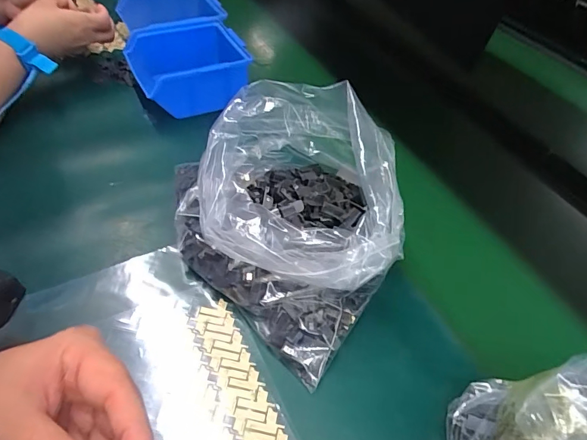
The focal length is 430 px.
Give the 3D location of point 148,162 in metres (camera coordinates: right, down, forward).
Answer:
(-0.166, -0.066, 0.488)

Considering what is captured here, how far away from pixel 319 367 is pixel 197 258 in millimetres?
140

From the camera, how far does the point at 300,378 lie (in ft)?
1.08

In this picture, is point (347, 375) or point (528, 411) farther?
point (347, 375)

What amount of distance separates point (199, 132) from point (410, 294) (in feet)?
1.01

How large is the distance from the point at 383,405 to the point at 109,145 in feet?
1.31

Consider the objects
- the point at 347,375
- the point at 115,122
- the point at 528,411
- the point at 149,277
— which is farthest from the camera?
the point at 115,122

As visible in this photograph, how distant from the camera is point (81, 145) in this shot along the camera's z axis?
48.7 centimetres

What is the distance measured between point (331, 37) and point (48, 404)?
833 millimetres

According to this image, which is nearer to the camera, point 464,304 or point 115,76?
point 464,304

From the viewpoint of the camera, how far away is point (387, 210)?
1.096 ft

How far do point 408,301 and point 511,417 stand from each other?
14.2cm

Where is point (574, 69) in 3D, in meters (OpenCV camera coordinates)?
(0.519, -0.277, 0.788)

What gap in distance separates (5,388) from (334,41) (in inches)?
32.67

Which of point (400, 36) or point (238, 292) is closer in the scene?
point (238, 292)

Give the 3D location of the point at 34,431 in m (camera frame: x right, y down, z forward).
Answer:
(-0.107, 0.087, 0.176)

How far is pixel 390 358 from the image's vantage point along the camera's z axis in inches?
13.80

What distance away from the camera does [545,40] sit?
34.34 inches

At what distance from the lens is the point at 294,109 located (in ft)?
1.33

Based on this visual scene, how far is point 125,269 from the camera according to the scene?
38.4 cm

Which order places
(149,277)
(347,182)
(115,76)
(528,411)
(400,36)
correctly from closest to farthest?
1. (528,411)
2. (149,277)
3. (347,182)
4. (115,76)
5. (400,36)

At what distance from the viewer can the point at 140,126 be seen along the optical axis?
1.713 feet

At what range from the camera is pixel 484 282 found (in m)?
0.42
